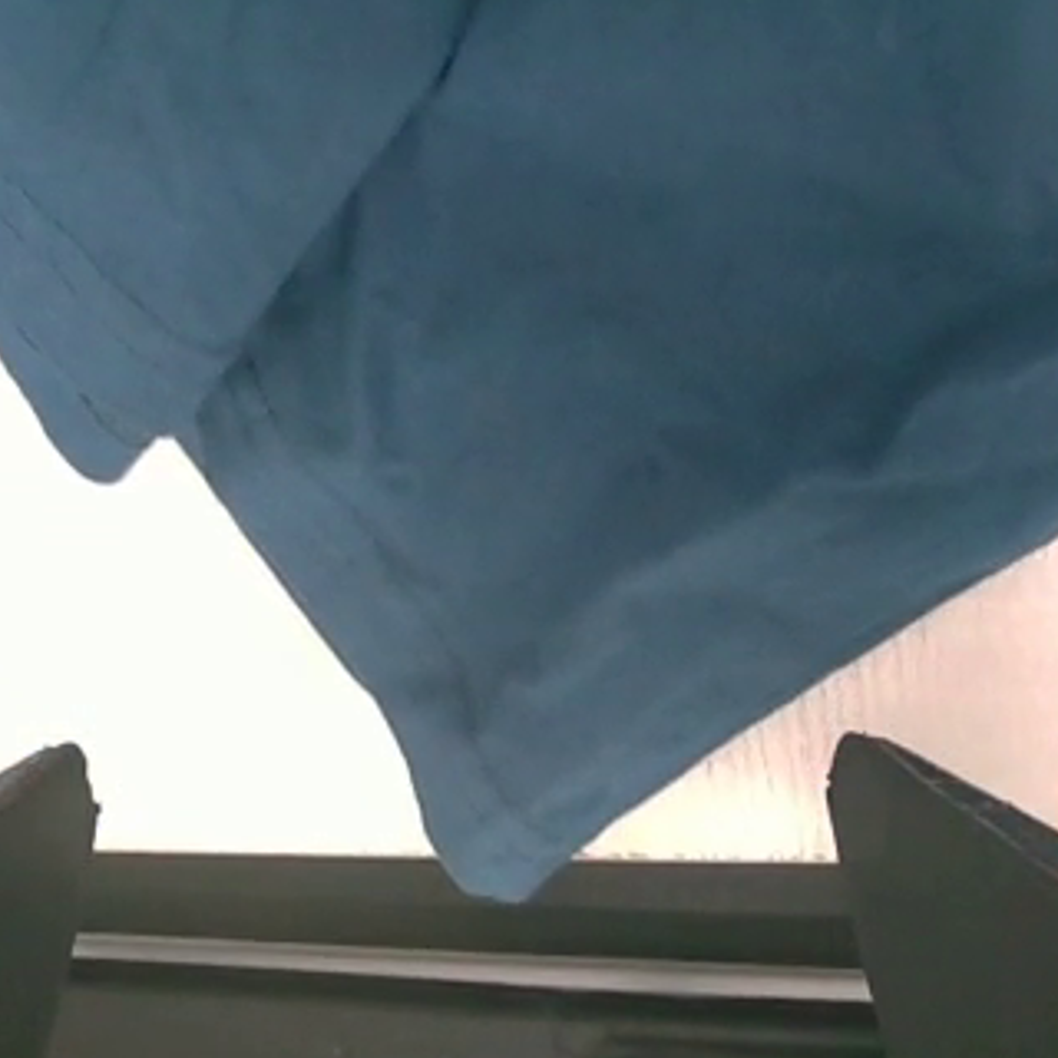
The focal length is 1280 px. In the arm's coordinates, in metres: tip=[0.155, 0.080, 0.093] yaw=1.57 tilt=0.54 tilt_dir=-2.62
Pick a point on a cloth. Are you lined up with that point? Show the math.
Cloth: at (652, 236)
Spot straight below the gripper: (603, 547)
Offset right in the picture ≈ 0.007 m
Offset up in the picture ≈ 0.053 m
Picture right, in the arm's axes = (cos(yaw), sin(yaw)) = (cos(1.57), sin(1.57)) = (0.001, 1.000)
Picture up, in the arm's axes = (-sin(yaw), cos(yaw)) = (-1.000, 0.001)
Move = offset right × picture right + offset up × picture up = 0.007 × (0.001, 1.000) + 0.053 × (-1.000, 0.001) = (-0.053, 0.007) m
Target = tip + move = (0.155, 0.080) + (-0.053, 0.007) = (0.102, 0.087) m
Length of the move = √((-0.053)² + 0.007²) = 0.053 m
Lined up (within 0.02 m)? 0.053 ≥ 0.02, so no
